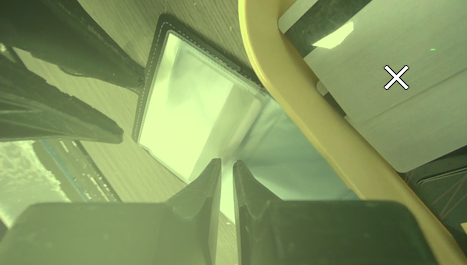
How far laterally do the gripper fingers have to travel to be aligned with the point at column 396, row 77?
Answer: Right by 6.3 cm.
